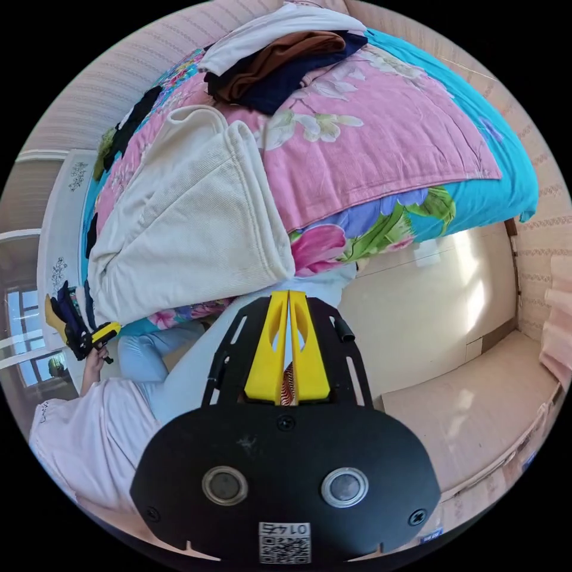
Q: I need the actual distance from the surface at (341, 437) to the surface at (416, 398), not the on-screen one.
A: 1109 millimeters
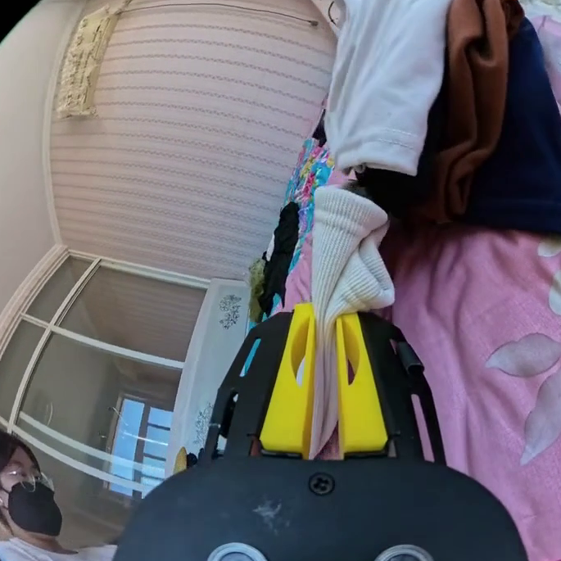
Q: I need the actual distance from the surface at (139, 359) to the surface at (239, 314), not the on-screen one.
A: 1049 millimeters
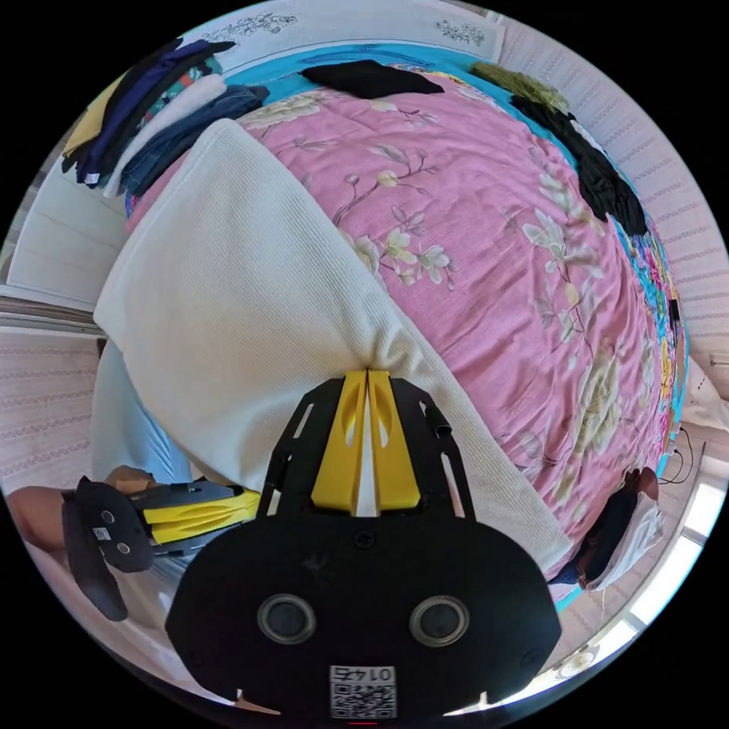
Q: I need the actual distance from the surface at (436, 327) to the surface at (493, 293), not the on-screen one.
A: 90 millimeters
